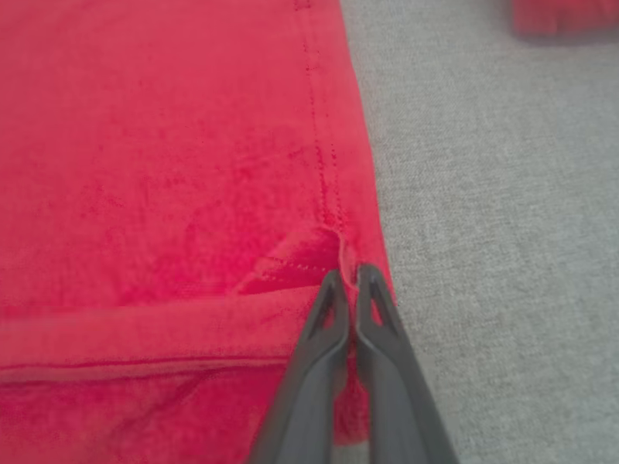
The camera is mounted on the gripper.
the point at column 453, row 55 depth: 14 centimeters
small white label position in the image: Not in this picture
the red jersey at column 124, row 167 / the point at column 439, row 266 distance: 10 centimeters
